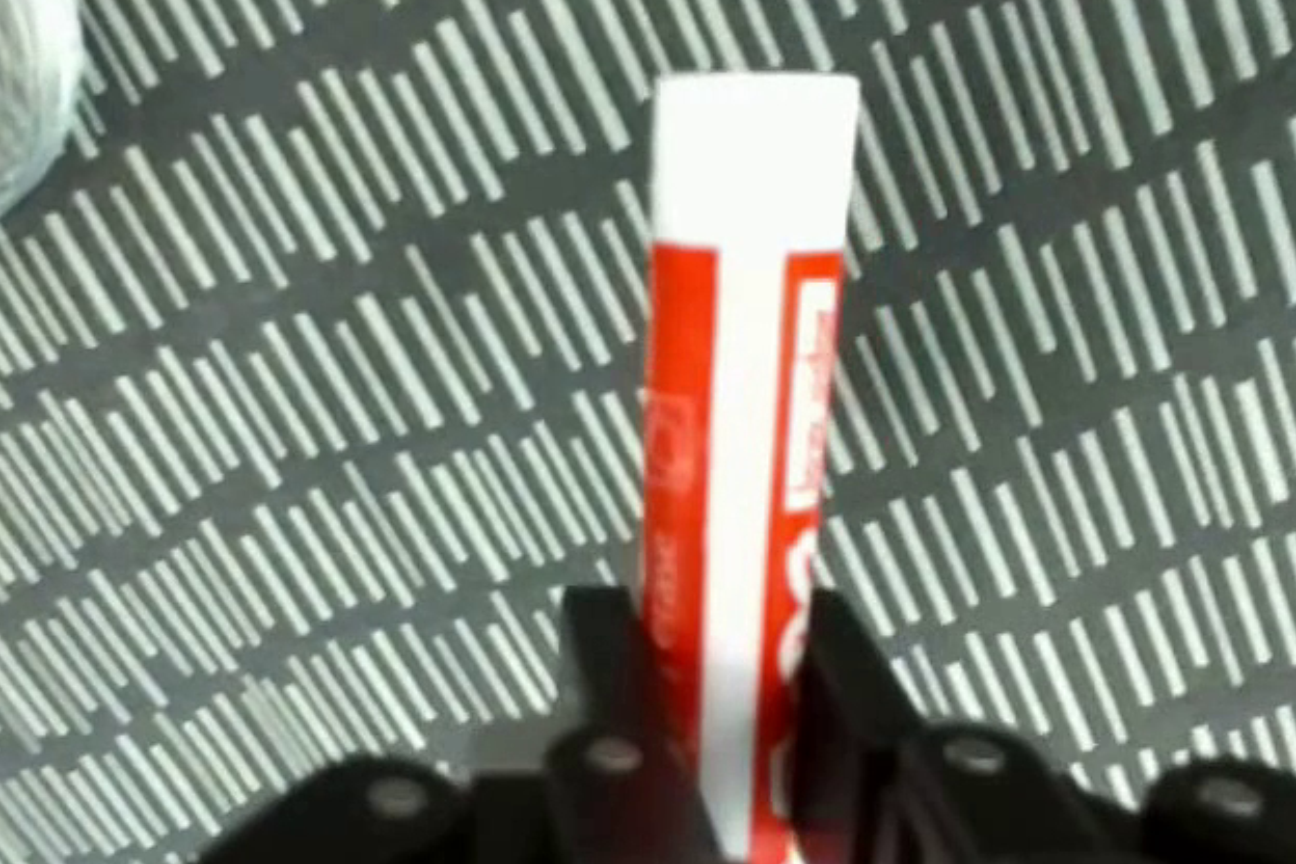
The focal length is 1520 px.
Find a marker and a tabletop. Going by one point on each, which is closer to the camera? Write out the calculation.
Marker: at (742, 416), depth ≈ 14.0 cm
Tabletop: at (329, 437), depth ≈ 27.9 cm
Comparison: 14.0 < 27.9
Closer: marker
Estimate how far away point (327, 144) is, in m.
0.250
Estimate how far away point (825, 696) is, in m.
0.142
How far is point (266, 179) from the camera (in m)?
0.256
